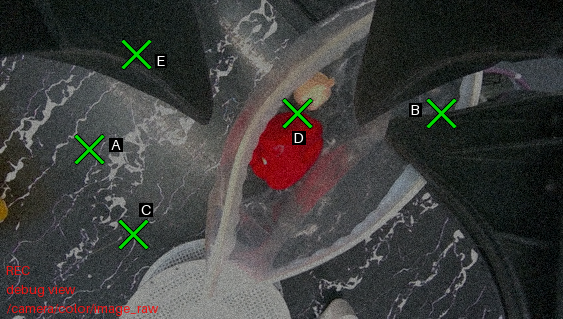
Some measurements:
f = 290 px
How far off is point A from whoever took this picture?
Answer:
Roughly 0.348 metres
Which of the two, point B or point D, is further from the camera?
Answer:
Point D
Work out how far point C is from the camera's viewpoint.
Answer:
Roughly 0.366 metres
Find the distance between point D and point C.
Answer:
Roughly 0.259 metres
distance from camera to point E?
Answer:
Roughly 0.071 metres
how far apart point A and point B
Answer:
Roughly 0.375 metres
